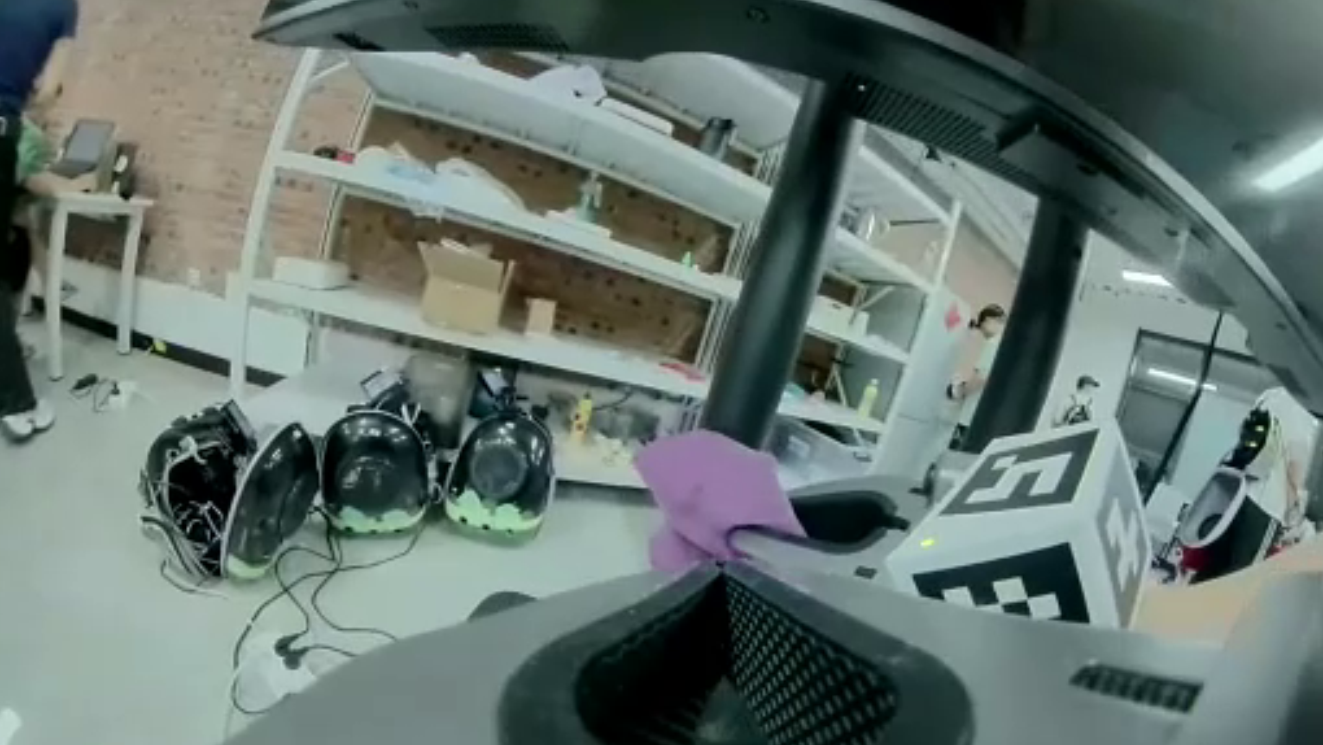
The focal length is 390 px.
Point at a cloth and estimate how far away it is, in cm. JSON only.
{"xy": [712, 494], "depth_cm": 22.5}
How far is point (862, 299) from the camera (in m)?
2.661
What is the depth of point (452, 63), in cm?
92.3
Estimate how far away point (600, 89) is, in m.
1.252
